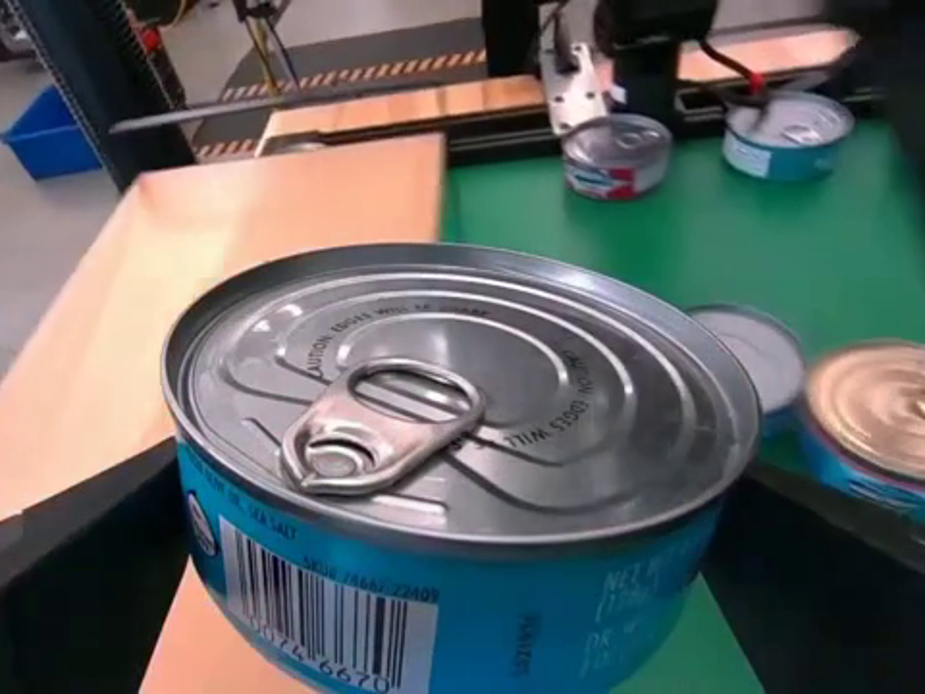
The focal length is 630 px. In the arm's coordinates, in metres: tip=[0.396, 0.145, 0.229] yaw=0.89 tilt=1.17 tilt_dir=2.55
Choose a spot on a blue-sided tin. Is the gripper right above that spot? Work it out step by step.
Blue-sided tin: pixel (465, 480)
Going straight down, the gripper lands at: (440, 461)
Gap right in the picture: about 0.006 m
Gap up in the picture: about -0.025 m
Picture right, in the arm's axes = (cos(yaw), sin(yaw)) = (cos(0.89), sin(0.89)) = (0.629, 0.777)
Picture up, in the arm's axes = (-sin(yaw), cos(yaw)) = (-0.777, 0.629)
Move = gap right * picture right + gap up * picture up = 0.006 * (0.629, 0.777) + (-0.025) * (-0.777, 0.629) = (0.023, -0.011) m
Target = tip + move = (0.396, 0.145) + (0.023, -0.011) = (0.419, 0.134) m
Distance to move = sqrt(0.023^2 + (-0.011)^2) = 0.025 m
Lined up (within 0.02 m)? 0.025 >= 0.02, so no
